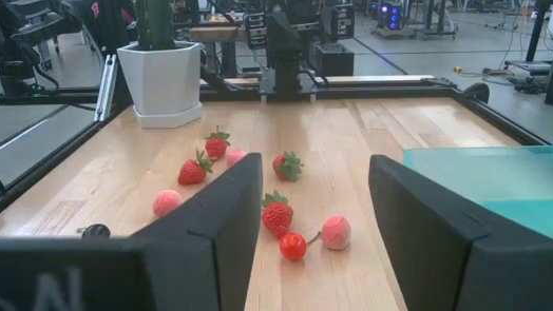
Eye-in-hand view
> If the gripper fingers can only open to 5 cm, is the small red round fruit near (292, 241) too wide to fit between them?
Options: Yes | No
No
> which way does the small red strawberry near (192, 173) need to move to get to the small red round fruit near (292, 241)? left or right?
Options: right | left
right
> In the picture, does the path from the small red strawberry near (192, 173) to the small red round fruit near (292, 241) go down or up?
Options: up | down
down
